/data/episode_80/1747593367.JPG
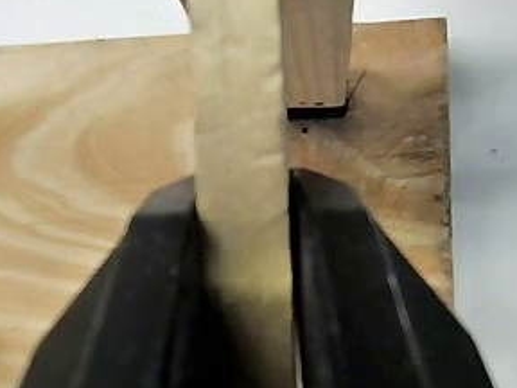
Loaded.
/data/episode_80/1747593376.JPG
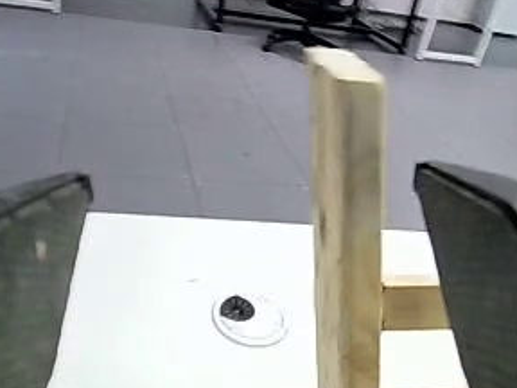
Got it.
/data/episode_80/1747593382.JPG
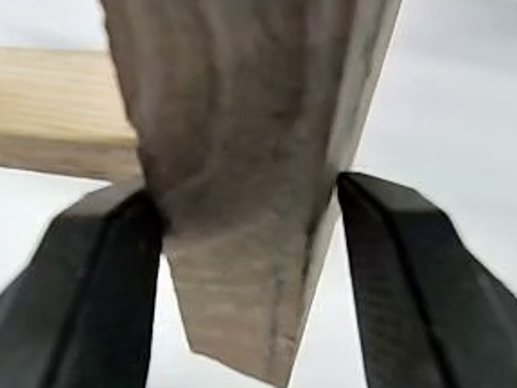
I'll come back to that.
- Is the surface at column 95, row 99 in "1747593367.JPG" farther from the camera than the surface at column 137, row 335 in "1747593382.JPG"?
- yes
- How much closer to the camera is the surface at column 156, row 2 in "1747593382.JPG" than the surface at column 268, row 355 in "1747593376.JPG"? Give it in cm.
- 31.9 centimeters
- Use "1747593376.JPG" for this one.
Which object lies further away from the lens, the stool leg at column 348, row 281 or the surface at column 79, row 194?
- the stool leg at column 348, row 281
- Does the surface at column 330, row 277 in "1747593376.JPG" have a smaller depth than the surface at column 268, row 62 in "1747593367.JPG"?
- no
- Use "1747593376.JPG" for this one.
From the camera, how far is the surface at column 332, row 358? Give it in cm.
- 23.4 centimeters
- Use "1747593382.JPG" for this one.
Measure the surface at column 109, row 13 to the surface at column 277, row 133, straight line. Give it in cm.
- 2.7 centimeters
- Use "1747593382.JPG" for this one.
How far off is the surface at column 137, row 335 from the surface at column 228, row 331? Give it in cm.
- 5.5 centimeters
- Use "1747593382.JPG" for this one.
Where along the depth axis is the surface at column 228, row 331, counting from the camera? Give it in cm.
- 13.5 centimeters
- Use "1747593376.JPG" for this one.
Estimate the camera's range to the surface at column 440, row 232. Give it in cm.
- 9.4 centimeters
